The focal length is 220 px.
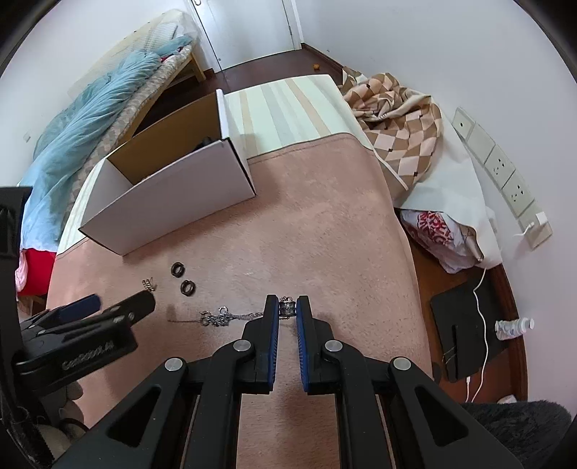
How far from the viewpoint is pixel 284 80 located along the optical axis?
1.068 feet

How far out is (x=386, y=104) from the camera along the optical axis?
53.1 centimetres

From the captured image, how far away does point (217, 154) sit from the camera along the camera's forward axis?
5.95 inches

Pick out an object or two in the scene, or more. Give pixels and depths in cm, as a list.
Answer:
- plastic bag (436, 234): 43.3 cm
- checkered blanket (400, 119): 53.4 cm
- striped mattress (289, 104): 27.6 cm

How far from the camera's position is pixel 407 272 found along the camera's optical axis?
5.84 inches

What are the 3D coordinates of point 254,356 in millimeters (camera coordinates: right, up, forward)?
(-12, -41, 74)

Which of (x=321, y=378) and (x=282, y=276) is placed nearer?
(x=321, y=378)

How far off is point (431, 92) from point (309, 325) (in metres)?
0.84

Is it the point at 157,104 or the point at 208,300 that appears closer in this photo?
the point at 208,300

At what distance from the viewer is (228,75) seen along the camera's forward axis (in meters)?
1.57

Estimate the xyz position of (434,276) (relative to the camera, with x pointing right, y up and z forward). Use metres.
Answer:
(0.426, -0.090, 0.535)

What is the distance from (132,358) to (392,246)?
10.04 inches

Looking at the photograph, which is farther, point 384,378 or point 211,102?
point 211,102

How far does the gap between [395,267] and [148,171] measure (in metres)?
0.31

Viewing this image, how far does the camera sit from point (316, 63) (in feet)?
4.46

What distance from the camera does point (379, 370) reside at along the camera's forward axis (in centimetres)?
6.5

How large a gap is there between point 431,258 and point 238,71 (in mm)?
2129

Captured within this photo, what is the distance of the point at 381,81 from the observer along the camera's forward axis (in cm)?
52.8
